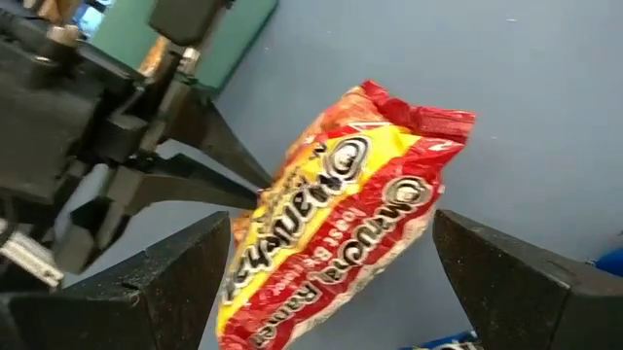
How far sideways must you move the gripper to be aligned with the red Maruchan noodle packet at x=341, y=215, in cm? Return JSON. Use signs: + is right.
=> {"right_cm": 0.3}
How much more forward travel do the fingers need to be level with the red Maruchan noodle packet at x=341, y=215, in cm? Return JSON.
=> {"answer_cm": 2.0}
